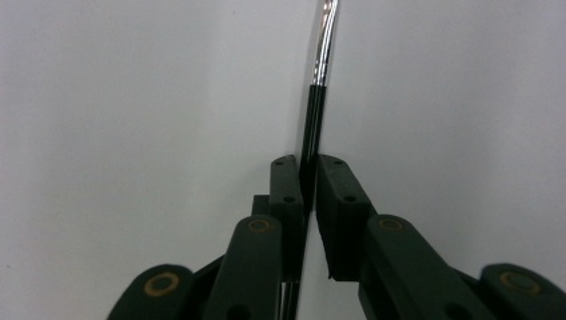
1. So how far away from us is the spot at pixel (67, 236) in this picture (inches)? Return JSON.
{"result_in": 4.8}
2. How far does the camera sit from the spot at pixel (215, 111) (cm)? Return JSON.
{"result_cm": 10.9}
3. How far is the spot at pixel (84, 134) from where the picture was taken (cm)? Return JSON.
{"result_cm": 11.3}
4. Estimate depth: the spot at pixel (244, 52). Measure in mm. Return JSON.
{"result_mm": 106}
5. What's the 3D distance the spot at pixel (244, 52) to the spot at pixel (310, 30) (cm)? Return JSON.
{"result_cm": 2.5}
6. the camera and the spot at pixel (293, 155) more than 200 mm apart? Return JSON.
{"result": false}
